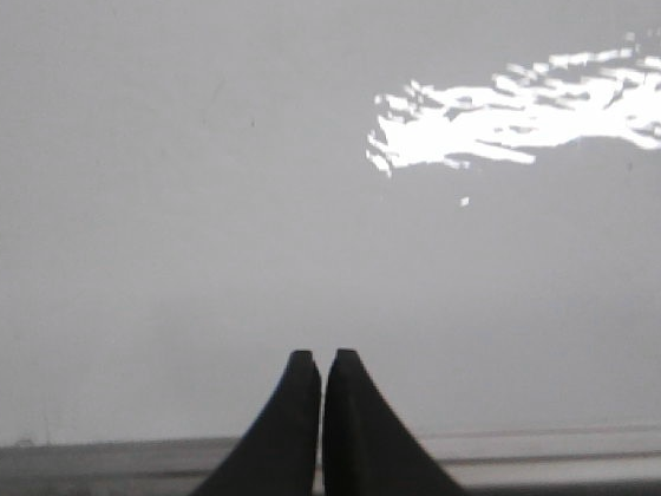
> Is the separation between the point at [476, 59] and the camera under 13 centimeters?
no
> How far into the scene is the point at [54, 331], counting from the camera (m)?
Its depth is about 0.210 meters.
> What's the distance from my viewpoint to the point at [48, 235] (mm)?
It's roughly 219 millimeters from the lens.
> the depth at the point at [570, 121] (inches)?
About 8.3 inches from the camera.
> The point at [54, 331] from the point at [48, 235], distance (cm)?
I get 3.7 centimeters.
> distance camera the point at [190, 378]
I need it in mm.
The point at [190, 378] sits about 202 millimeters away.
